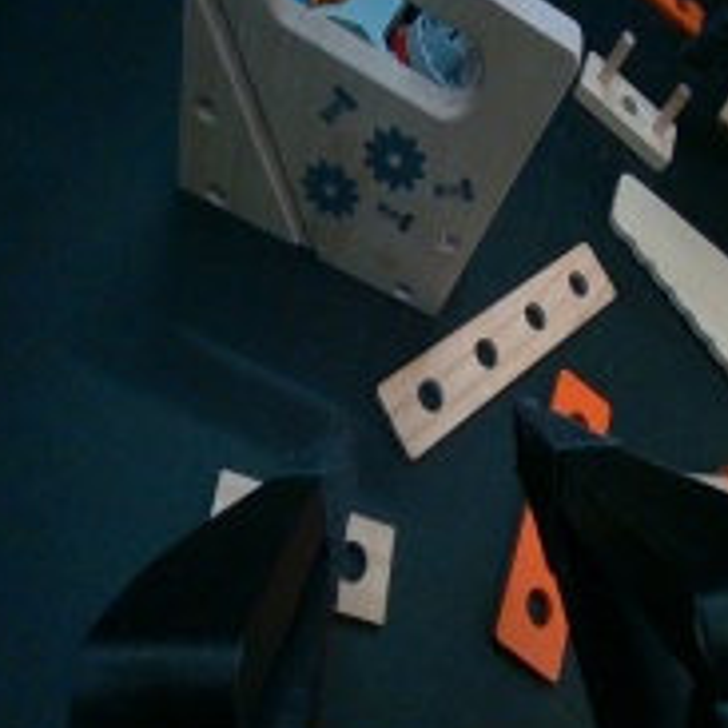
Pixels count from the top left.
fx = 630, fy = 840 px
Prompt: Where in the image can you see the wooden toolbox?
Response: (352, 49)

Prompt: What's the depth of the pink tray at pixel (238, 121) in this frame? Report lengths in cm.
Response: Pink tray not found.

